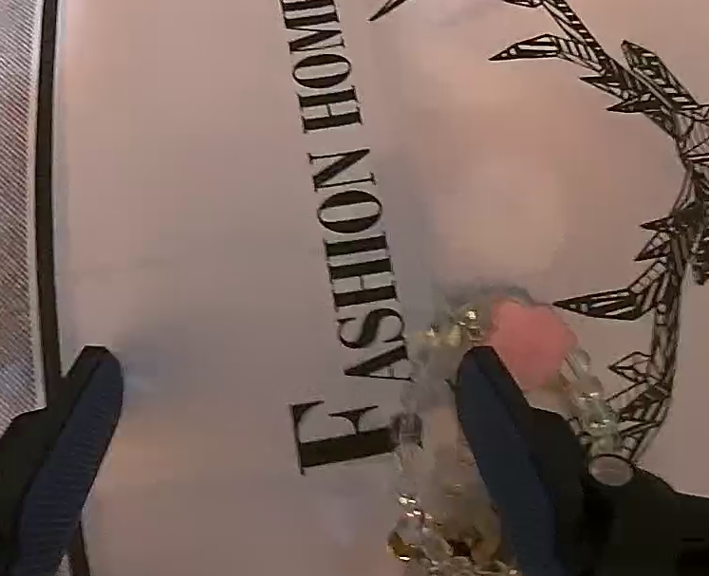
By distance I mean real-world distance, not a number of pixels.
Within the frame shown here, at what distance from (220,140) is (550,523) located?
10.9 cm

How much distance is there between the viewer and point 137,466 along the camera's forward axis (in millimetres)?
118

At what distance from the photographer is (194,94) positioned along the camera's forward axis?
0.444 ft

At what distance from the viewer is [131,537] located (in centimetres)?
11.5

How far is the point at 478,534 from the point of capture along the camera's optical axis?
12.3 cm

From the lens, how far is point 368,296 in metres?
0.134

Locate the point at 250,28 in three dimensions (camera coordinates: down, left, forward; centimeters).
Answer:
(-6.8, 2.7, 14.1)

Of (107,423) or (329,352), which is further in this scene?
(329,352)

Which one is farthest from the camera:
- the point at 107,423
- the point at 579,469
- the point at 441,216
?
the point at 441,216

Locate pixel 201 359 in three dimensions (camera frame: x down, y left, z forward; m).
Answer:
(0.016, 0.033, 0.125)

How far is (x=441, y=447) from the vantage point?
0.130 m

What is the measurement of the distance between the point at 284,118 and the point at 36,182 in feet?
0.209

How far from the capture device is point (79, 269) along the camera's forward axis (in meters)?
0.123

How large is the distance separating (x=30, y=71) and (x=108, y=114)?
28mm

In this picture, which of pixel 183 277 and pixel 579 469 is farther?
pixel 183 277

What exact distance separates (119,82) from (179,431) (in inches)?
3.43

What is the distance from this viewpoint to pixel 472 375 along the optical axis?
107mm

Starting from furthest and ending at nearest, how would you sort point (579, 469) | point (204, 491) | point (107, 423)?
point (204, 491), point (107, 423), point (579, 469)

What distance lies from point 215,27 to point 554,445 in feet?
0.417

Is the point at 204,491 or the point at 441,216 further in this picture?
the point at 441,216

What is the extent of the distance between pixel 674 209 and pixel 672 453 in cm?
6.9

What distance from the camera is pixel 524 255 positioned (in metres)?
0.142

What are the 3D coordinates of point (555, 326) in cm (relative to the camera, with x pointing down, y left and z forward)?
(1.1, -5.0, 13.9)
